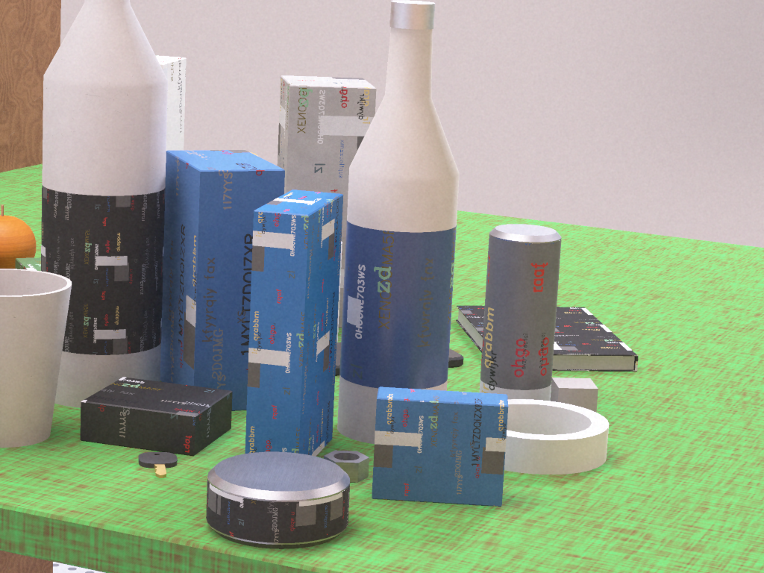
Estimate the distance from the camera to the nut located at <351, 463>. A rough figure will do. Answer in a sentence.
It's about 1.3 meters away.
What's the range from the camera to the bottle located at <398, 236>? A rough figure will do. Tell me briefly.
1.3 meters or so.
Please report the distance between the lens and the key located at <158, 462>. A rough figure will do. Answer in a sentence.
It's about 1.3 meters away.
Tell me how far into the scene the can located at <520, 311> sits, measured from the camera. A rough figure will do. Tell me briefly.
Approximately 1.4 meters.
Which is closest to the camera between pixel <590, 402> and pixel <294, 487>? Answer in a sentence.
Pixel <294, 487> is closest.
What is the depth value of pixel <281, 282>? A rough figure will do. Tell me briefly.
About 1.2 meters from the camera.
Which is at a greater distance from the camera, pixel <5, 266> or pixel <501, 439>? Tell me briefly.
Farther: pixel <5, 266>
